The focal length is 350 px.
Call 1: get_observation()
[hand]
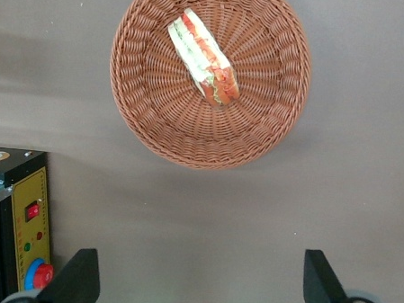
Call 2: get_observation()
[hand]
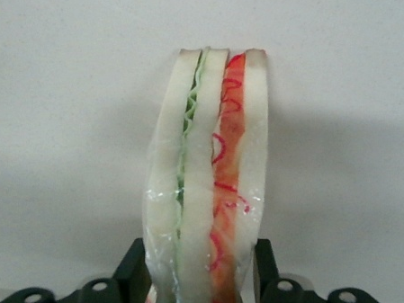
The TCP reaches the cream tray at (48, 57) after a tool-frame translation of 8.5 cm to the left, 9.3 cm up and 3.9 cm forward.
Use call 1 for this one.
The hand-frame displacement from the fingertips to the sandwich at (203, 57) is 2.0 cm to the left, 11.4 cm up and 31.4 cm forward.
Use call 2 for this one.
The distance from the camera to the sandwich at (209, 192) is 13.6 cm.
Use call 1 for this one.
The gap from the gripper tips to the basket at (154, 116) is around 43.0 cm.
